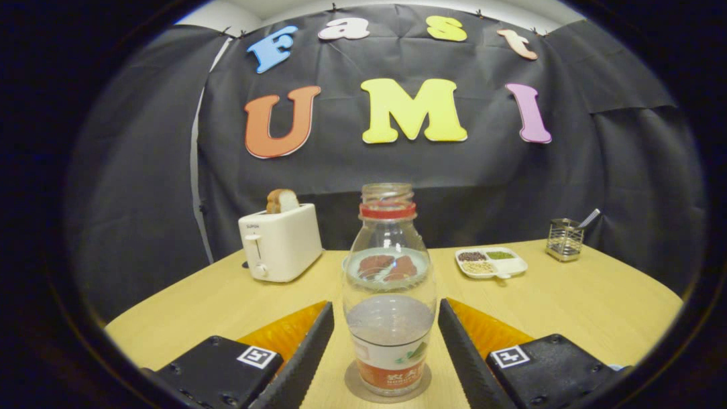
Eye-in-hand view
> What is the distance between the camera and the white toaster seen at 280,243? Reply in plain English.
It's roughly 16.7 inches from the lens.
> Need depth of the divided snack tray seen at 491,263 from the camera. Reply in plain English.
16.8 inches from the camera.
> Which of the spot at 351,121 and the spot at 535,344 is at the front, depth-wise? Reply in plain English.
The spot at 535,344 is closer to the camera.
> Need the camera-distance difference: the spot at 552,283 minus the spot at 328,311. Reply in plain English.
6.4 inches more distance.
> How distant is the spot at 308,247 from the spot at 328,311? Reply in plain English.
16.5 inches or so.
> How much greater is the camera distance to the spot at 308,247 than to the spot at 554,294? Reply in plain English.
Just about 11.0 inches.
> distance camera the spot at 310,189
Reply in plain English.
27.5 inches.
